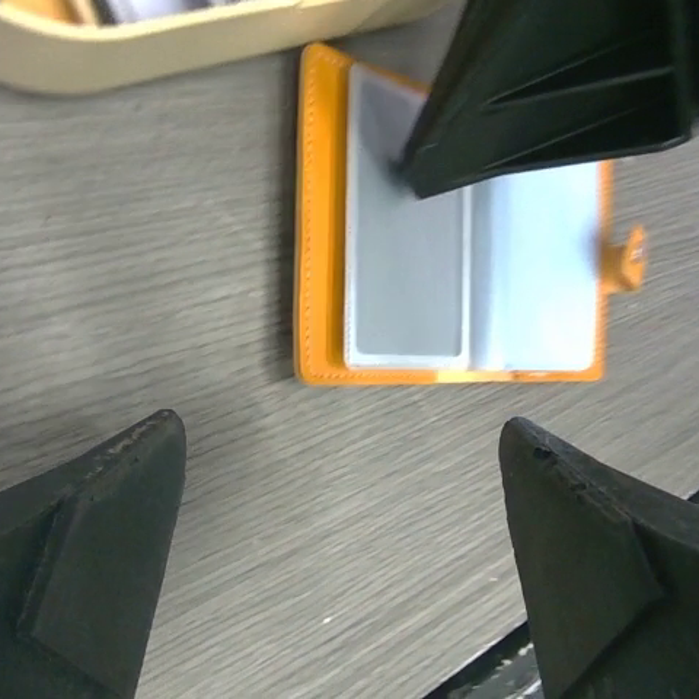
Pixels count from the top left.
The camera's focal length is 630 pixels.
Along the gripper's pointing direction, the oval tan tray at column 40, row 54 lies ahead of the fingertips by 4.9 cm.
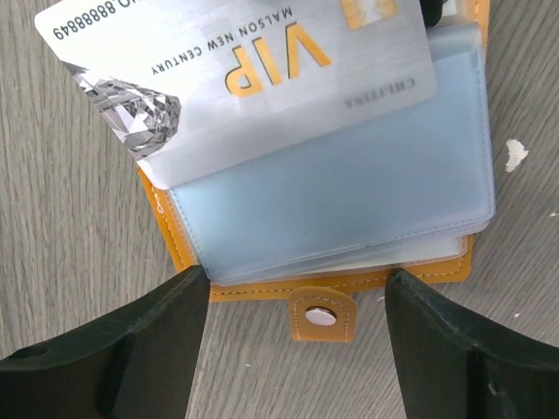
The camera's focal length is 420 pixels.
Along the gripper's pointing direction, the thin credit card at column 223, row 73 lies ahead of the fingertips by 1.0 cm.
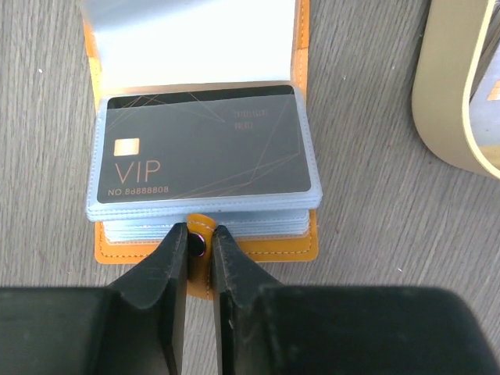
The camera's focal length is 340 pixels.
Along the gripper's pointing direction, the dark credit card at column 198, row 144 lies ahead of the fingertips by 2.5 cm.
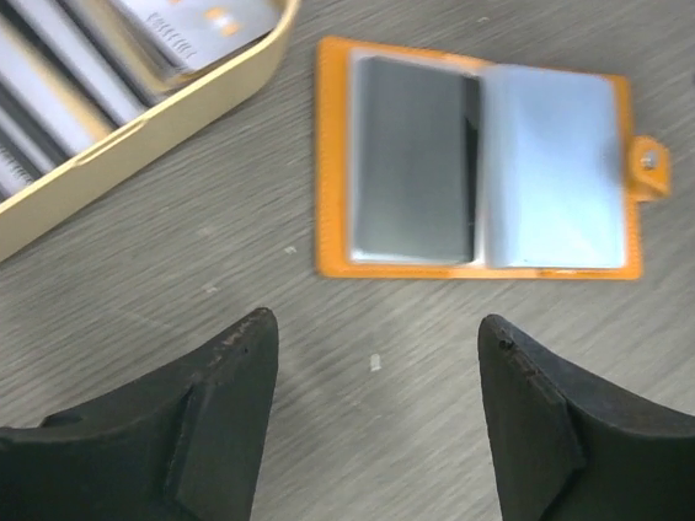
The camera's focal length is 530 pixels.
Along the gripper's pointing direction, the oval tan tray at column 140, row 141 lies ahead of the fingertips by 6.1 cm.
